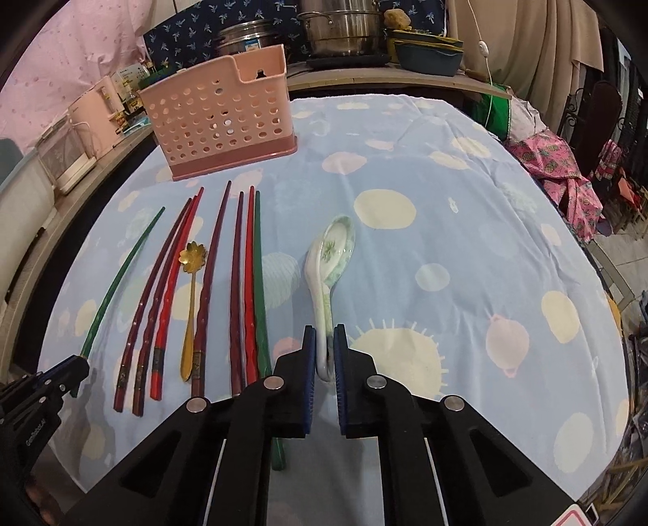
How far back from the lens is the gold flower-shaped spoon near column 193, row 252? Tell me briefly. Approximately 0.193 m.
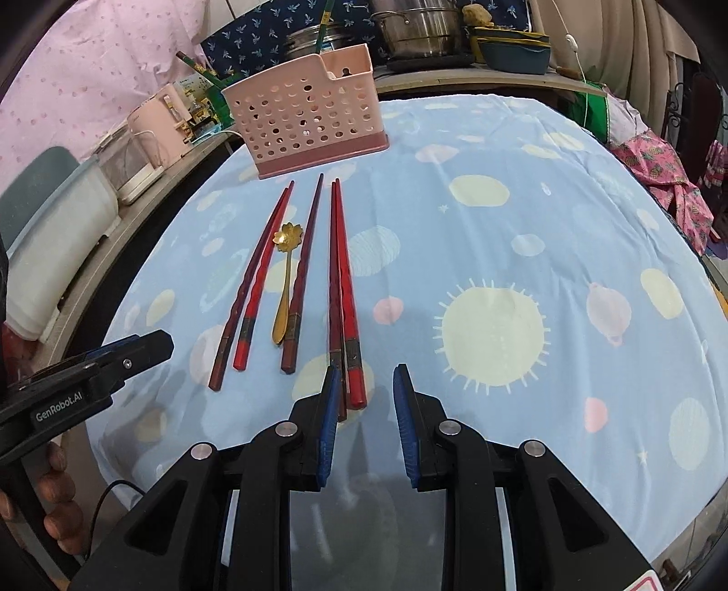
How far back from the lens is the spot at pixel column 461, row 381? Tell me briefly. Approximately 0.133 m.
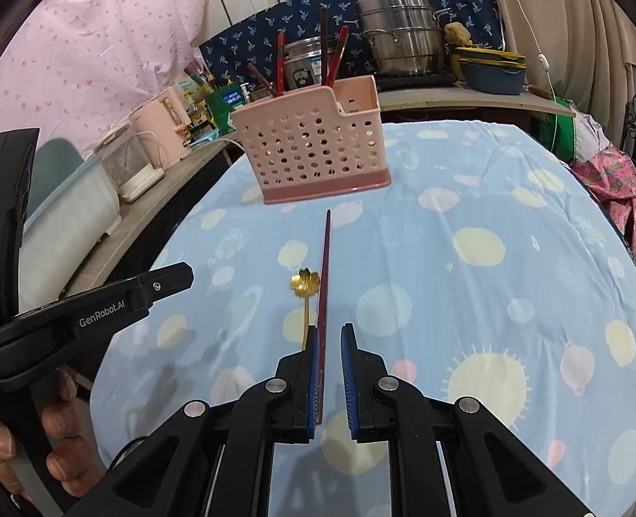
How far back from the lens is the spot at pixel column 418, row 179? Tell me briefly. Approximately 0.318 m.
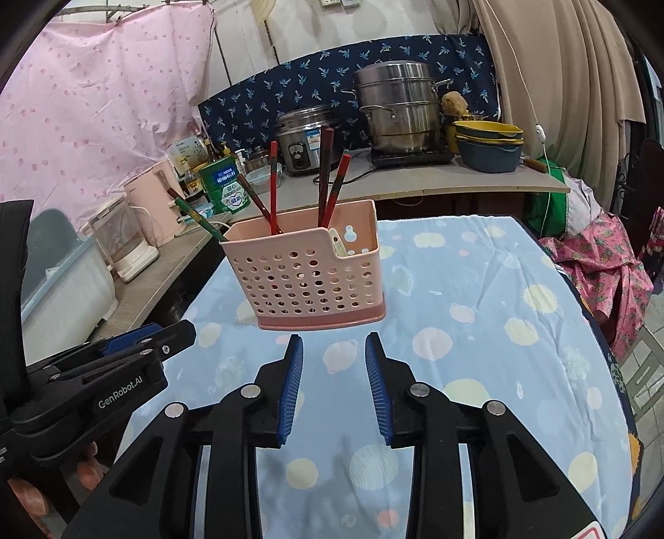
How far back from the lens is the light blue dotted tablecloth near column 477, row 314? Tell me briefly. Approximately 0.296 m.
